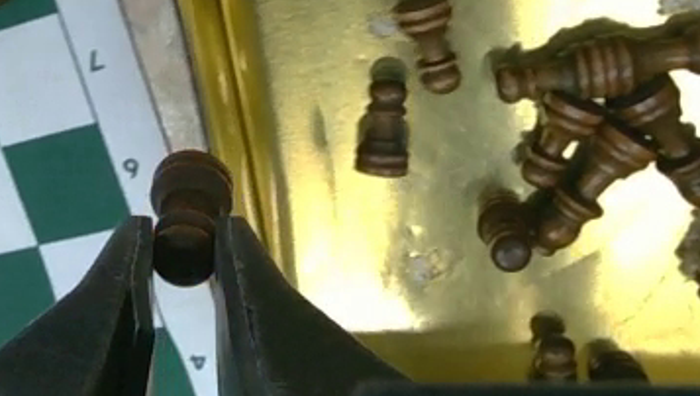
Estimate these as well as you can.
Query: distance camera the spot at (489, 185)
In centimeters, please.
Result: About 26.5 centimeters.
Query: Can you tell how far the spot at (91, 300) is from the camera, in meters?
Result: About 0.099 meters.
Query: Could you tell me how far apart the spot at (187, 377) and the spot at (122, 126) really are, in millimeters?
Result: About 94 millimeters, straight-line.
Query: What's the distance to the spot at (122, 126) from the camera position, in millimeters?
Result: Somewhere near 265 millimeters.
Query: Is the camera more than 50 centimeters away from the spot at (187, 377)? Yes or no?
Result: no
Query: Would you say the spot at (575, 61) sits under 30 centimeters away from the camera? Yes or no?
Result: yes
